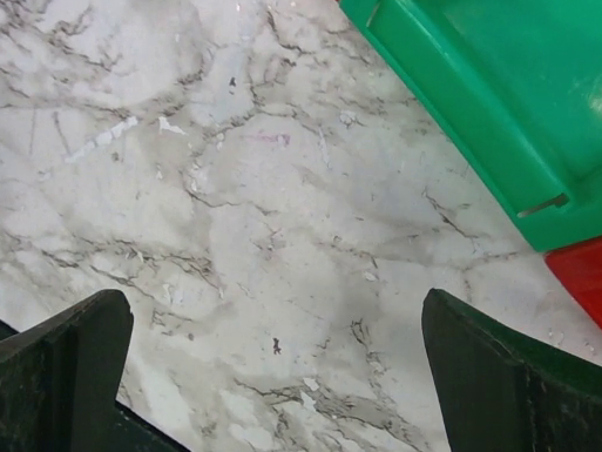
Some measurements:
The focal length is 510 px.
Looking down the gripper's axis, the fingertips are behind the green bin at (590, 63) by 91 mm.
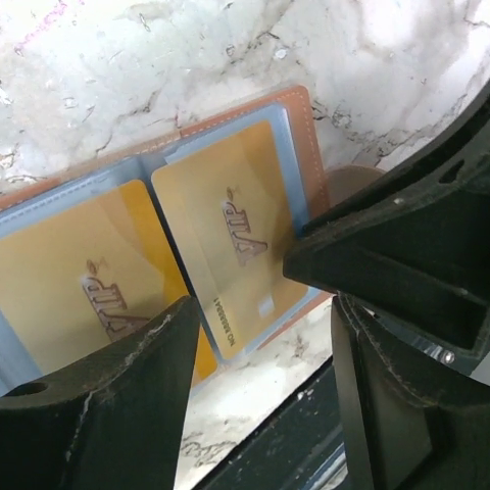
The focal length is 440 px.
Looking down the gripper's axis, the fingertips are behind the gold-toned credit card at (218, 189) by 38 mm.
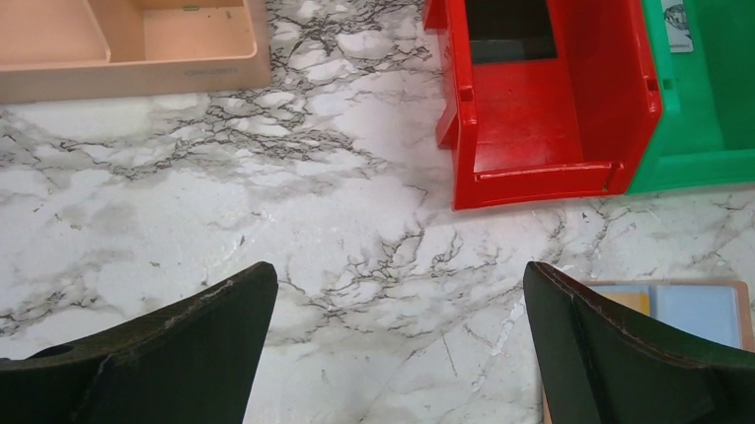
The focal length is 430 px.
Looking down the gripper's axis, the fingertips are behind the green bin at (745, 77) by 197 mm.
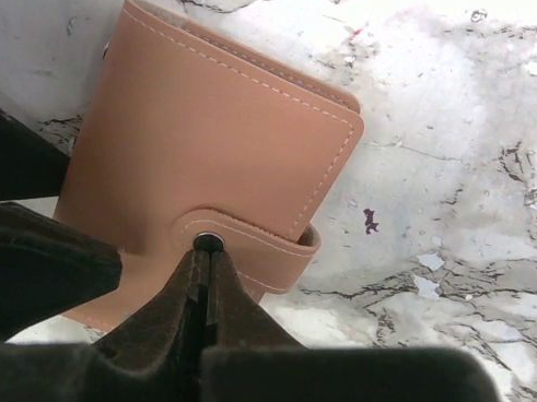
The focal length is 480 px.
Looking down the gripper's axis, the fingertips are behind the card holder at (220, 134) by 19 mm.
